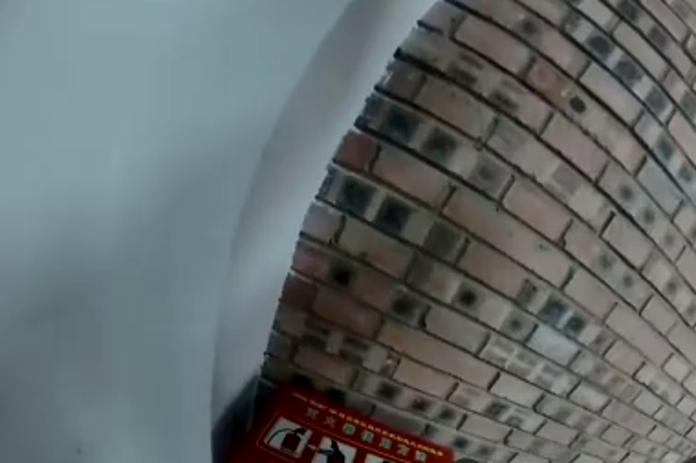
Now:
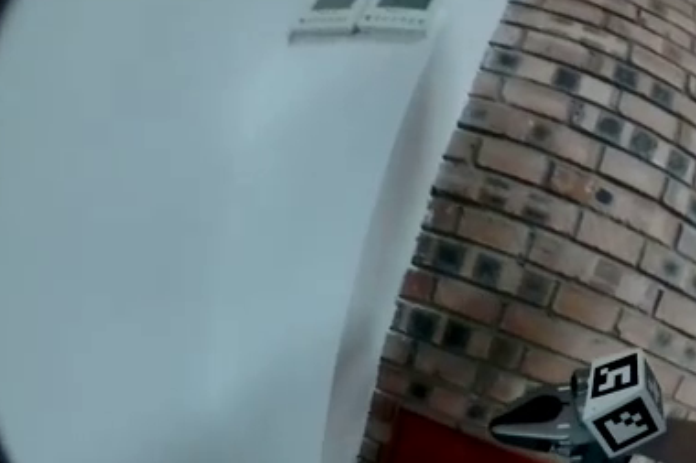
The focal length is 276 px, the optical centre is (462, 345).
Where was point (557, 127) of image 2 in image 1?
[548, 28]
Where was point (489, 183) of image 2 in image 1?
[463, 59]
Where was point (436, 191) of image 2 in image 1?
[401, 54]
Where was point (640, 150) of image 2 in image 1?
[623, 76]
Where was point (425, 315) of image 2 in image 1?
[360, 187]
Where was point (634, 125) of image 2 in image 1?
[624, 53]
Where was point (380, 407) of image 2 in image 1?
[293, 292]
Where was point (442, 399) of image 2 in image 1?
[366, 288]
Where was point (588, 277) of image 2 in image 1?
[545, 178]
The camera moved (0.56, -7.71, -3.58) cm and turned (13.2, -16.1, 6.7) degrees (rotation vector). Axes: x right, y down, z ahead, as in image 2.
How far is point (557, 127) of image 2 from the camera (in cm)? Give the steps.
Match in image 1: (548, 28)
Lens distortion: too large to triangulate
Depth by eye: about 36.7 cm
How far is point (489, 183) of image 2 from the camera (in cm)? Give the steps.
Match in image 1: (463, 59)
Lens distortion: too large to triangulate
Depth by eye: about 40.3 cm
